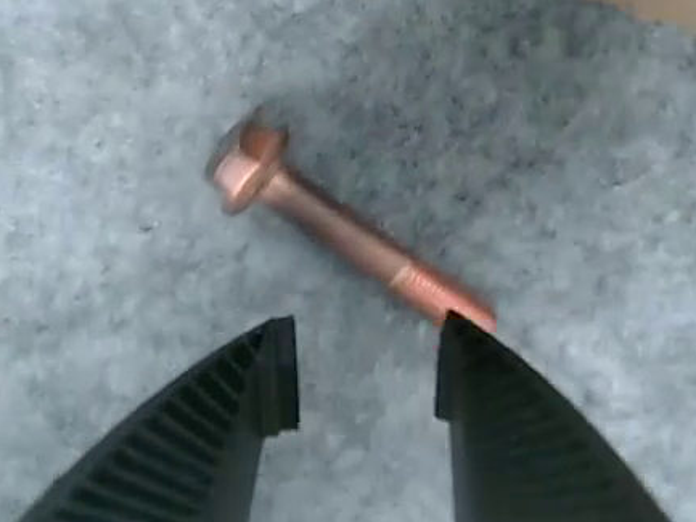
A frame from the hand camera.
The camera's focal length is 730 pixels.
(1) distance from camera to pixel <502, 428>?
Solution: 100 millimetres
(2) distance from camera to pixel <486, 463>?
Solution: 93 millimetres
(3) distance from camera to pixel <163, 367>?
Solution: 187 millimetres
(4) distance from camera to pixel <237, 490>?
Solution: 105 millimetres
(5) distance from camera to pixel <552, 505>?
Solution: 82 millimetres
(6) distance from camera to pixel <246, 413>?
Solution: 113 millimetres
